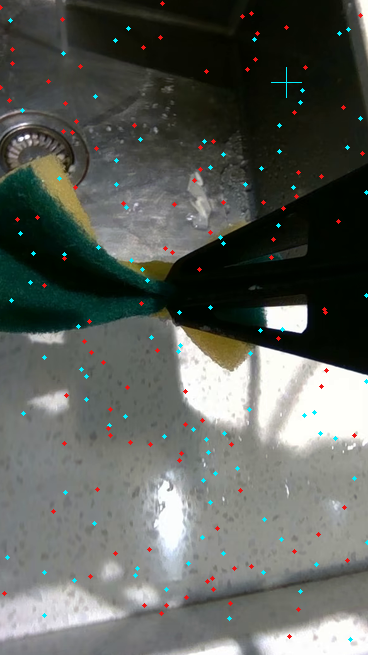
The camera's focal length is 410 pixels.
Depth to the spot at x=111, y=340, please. approx. 222 millimeters
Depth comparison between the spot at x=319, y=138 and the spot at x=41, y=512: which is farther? the spot at x=319, y=138
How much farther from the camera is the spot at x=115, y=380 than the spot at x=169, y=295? approx. 110 millimeters
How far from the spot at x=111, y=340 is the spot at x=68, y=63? approx. 465 millimeters
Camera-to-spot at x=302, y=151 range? approx. 430 millimeters
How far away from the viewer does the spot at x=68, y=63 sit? approx. 521 millimeters
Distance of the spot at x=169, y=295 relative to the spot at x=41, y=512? approx. 144 millimeters
